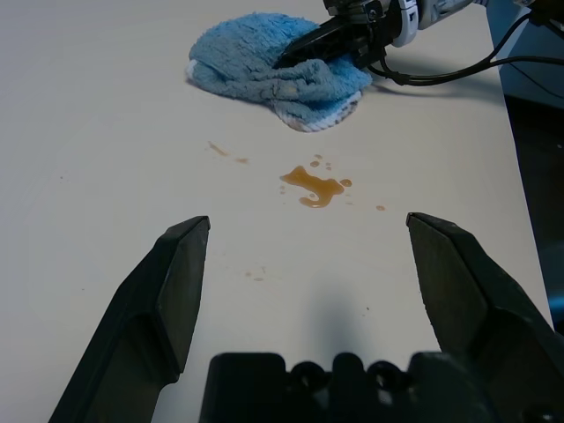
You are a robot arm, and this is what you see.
Determine whether point column 38, row 143 is located at a distance greater than 4.5 inches from the camera.
Options: No | Yes
Yes

how far away is point column 47, row 156 from the camera in this shot
Options: 14 inches | 9 inches
9 inches

What's the straight distance from point column 47, row 156 over to point column 321, row 277?
Options: 12 inches | 5 inches | 7 inches
7 inches

Say which is more distant from the camera: point column 404, row 351 or point column 484, row 361.
Options: point column 484, row 361 | point column 404, row 351
point column 404, row 351

If I'm looking through this camera, how far away is point column 260, row 225?
Options: 8 inches | 14 inches | 5 inches
8 inches

Between point column 404, row 351 and point column 38, row 143, how far is it?
Options: 3 inches | 2 inches | 6 inches | 10 inches
10 inches

